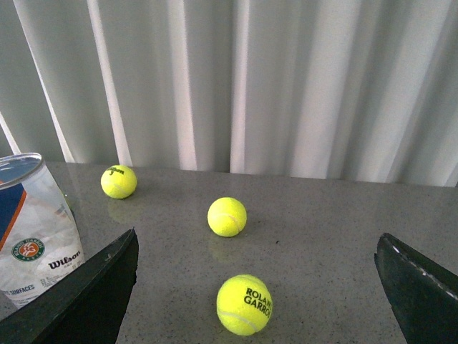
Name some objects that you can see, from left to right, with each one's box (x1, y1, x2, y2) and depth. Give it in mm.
tennis ball can: [0, 153, 84, 308]; 281 mm
yellow tennis ball: [101, 165, 137, 199]; 556 mm
yellow tennis ball: [208, 197, 247, 237]; 469 mm
yellow tennis ball: [216, 274, 273, 335]; 319 mm

